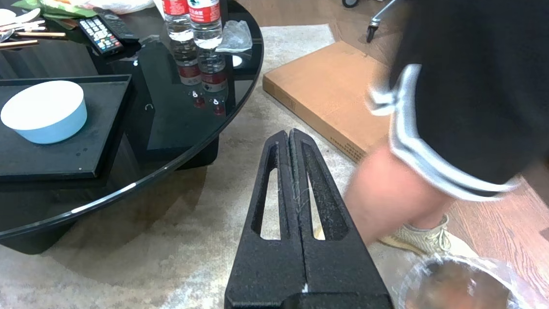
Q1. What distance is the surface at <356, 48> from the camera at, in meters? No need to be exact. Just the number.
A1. 1.38

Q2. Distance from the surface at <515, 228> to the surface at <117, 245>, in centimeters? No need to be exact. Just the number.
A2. 113

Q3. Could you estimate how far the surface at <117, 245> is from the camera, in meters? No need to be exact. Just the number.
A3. 0.82

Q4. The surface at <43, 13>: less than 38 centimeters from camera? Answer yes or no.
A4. No

